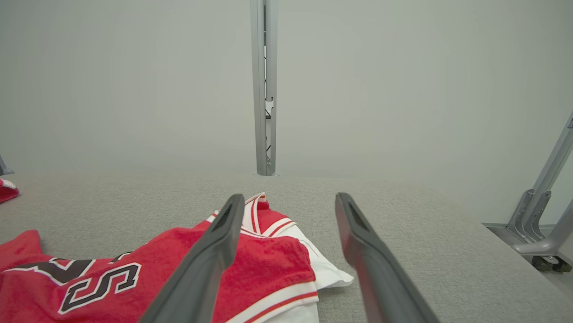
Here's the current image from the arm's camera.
How far apart, point to point, are point (193, 223) and point (481, 72) (inches)? -> 35.2
How much distance separates the camera from point (68, 314) (inches)? -> 6.5
What's the distance from my viewpoint to point (466, 274) (inches)? -> 10.2
What's the z-distance of point (470, 95) from the camera (inches)? -> 28.0
